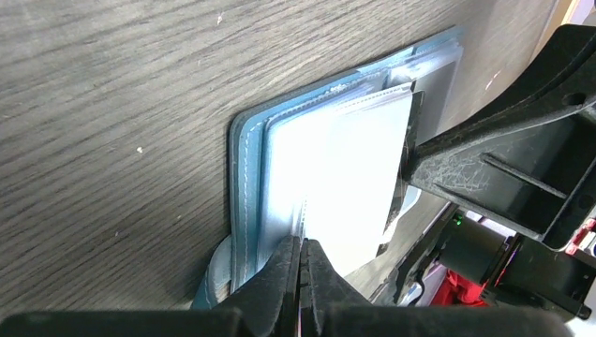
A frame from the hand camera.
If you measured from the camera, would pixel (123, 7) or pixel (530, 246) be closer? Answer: pixel (123, 7)
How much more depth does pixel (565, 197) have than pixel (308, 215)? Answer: roughly 3.5 centimetres
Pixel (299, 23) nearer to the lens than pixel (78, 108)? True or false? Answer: false
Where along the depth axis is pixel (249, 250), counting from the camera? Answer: roughly 13.0 centimetres
